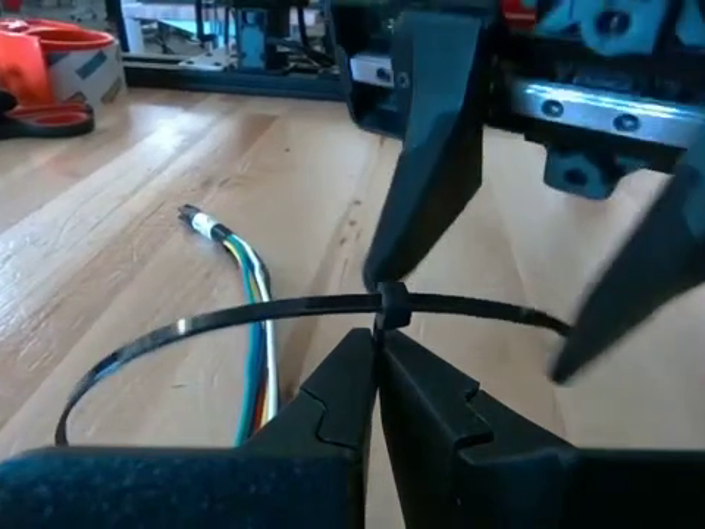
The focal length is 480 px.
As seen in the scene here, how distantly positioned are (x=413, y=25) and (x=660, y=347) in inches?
6.35

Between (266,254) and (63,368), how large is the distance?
0.341ft

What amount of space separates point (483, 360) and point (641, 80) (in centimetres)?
10.5

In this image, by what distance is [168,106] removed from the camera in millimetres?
448

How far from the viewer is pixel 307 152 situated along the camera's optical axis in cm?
36.4

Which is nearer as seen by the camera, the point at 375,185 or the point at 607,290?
the point at 607,290

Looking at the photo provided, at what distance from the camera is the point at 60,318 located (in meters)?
0.187

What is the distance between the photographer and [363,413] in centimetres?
6.6

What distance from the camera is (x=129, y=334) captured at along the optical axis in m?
0.182

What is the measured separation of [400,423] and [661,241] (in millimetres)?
64

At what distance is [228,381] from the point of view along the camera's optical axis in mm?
166

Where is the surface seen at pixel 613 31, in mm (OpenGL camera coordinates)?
(70, 63, -132)

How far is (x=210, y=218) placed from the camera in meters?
0.263

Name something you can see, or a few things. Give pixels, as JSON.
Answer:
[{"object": "cables", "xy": [253, 294]}, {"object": "black zip tie", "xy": [147, 346]}]

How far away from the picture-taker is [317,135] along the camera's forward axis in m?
0.400

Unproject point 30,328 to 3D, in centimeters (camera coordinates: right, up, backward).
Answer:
(-12.8, -2.5, -18.0)

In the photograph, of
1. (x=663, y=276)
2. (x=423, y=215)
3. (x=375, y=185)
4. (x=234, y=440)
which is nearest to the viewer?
(x=663, y=276)

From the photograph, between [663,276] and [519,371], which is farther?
[519,371]
